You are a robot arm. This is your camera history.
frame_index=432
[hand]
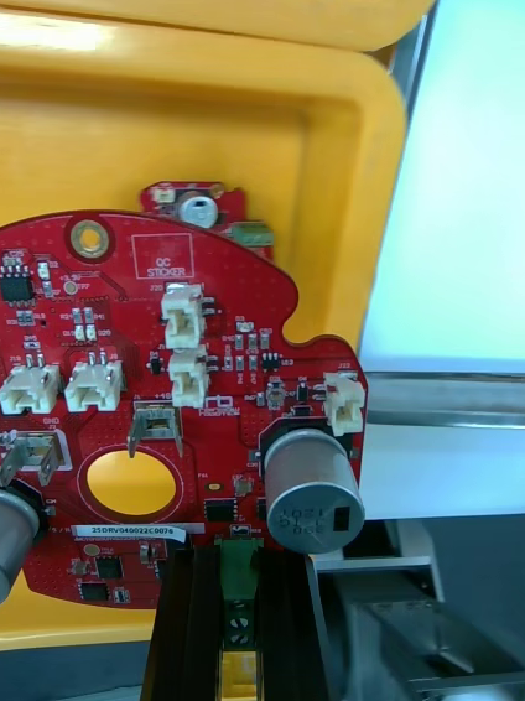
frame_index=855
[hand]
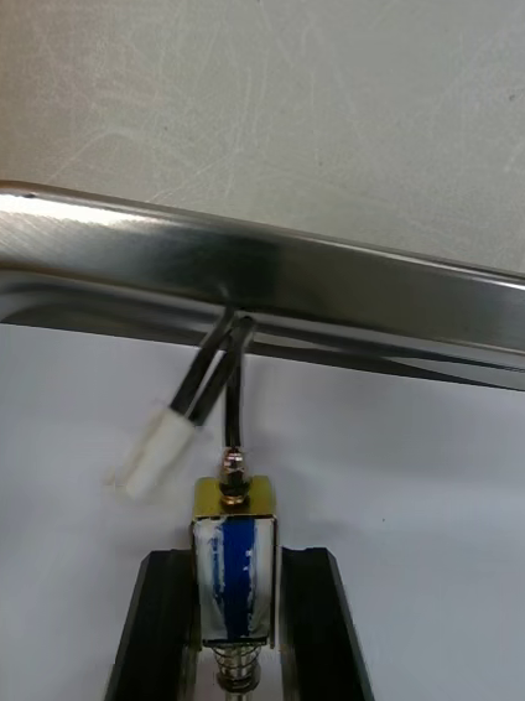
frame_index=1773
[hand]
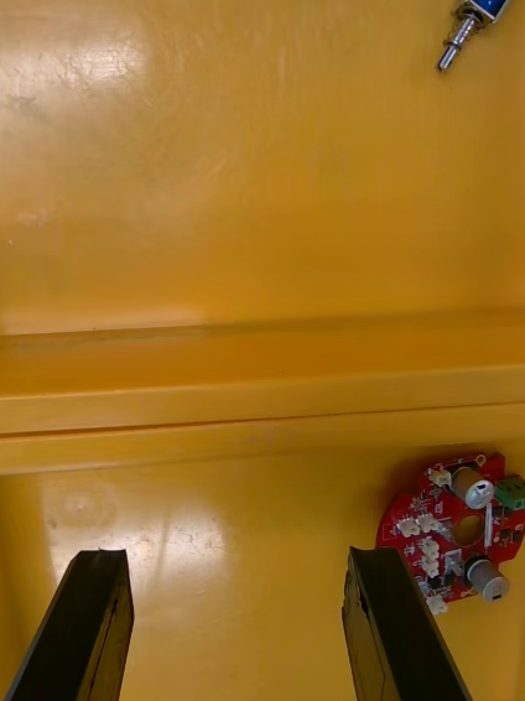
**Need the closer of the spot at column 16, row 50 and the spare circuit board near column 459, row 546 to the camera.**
spot at column 16, row 50

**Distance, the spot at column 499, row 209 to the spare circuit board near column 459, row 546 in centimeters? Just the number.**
18.0

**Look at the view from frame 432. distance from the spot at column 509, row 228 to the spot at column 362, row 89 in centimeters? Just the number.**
14.8

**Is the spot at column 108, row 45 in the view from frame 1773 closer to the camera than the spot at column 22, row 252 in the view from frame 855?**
no

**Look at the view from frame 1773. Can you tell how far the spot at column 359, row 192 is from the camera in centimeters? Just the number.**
21.9

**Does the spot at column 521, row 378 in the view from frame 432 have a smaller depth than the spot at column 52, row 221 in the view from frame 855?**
no

